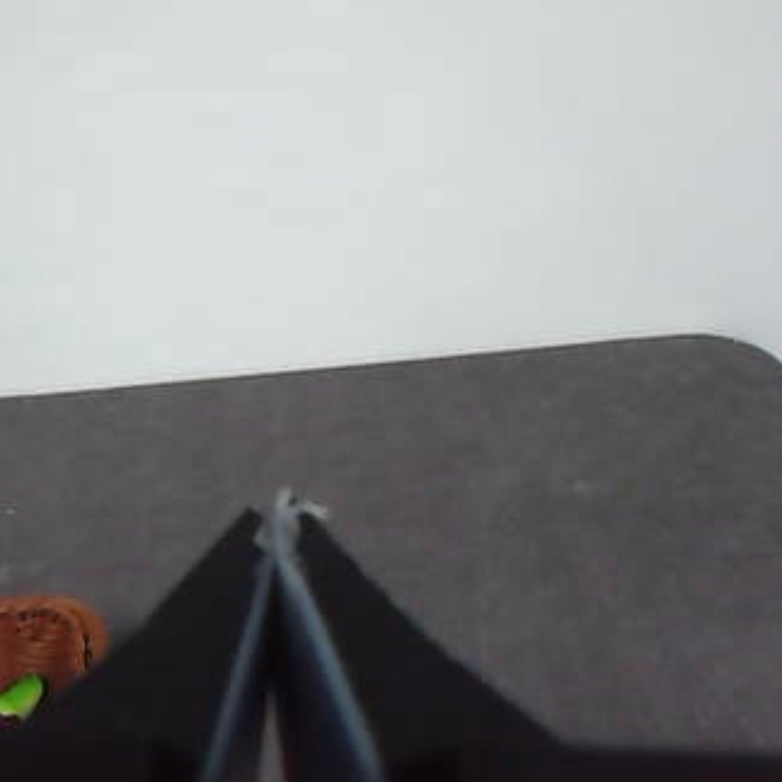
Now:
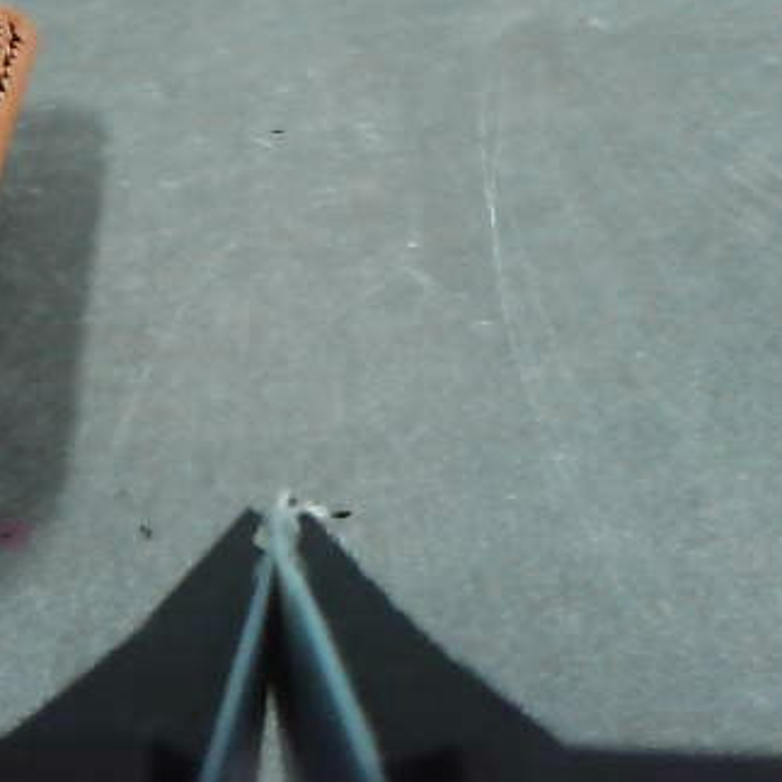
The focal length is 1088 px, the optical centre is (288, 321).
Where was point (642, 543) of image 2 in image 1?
out of view
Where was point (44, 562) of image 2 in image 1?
out of view
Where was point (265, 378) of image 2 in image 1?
out of view
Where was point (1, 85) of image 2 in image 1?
hidden
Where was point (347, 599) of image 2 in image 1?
on the gripper
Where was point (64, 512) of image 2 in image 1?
out of view
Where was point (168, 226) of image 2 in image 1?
out of view
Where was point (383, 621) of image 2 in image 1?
on the gripper
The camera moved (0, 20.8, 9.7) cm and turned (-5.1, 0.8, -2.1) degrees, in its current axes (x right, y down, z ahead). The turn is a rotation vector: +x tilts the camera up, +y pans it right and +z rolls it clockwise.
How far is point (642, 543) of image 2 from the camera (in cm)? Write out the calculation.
Match in image 1: out of view, so can't triangulate
Estimated depth ≈ 28.6 cm
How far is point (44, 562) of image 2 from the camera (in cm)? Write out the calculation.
Match in image 1: out of view, so can't triangulate
Estimated depth ≈ 28.2 cm
